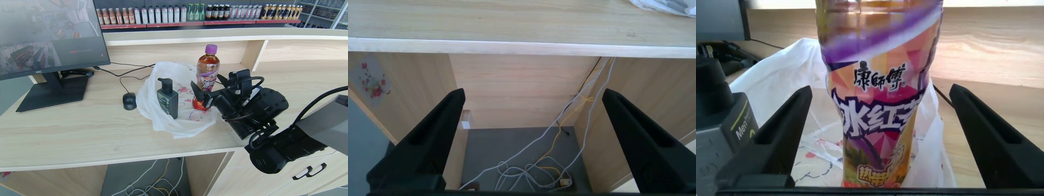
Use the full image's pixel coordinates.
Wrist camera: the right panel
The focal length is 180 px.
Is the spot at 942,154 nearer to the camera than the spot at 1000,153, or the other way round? the spot at 1000,153
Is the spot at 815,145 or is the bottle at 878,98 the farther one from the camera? the spot at 815,145
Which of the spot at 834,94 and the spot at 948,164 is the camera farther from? the spot at 948,164
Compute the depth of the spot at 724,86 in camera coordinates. 13.1 cm
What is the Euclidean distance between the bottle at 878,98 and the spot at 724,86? 12.4 cm
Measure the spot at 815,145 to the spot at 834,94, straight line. 17.1 cm
